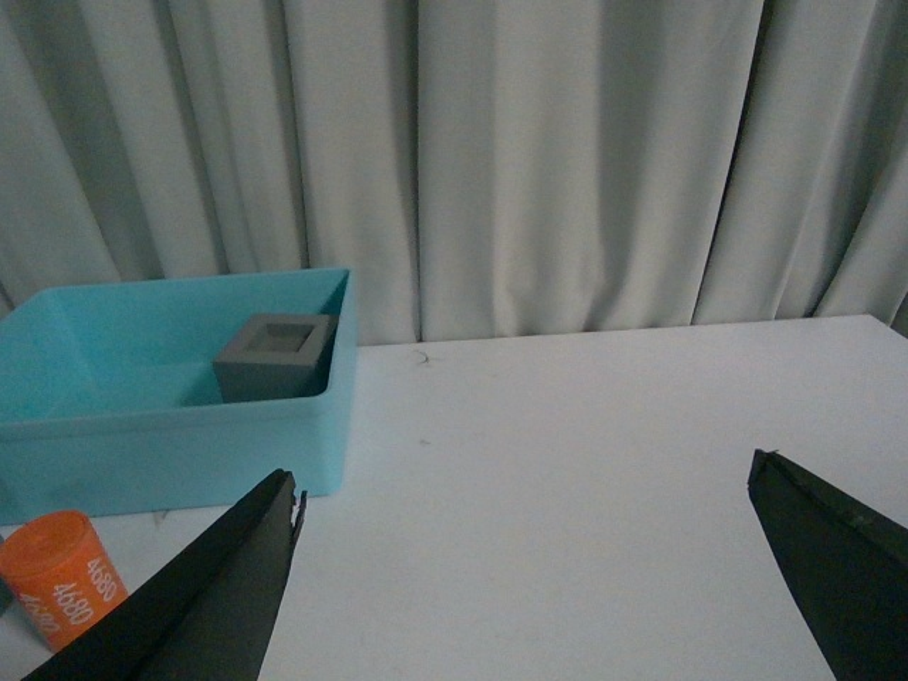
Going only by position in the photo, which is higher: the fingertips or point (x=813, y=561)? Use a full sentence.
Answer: In the photo, the fingertips appear higher than point (x=813, y=561).
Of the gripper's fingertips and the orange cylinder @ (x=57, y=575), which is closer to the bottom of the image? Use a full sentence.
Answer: The orange cylinder @ (x=57, y=575) is nearer the bottom of the image than the gripper's fingertips.
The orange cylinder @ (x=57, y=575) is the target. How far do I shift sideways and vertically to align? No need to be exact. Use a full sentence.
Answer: The alignment correction needed for the orange cylinder @ (x=57, y=575) in the end effector's frame is 23 centimetres to the left and 20 centimetres down.
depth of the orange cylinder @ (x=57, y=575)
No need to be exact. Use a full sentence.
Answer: The orange cylinder @ (x=57, y=575) lies at roughly 31 centimetres from the camera.
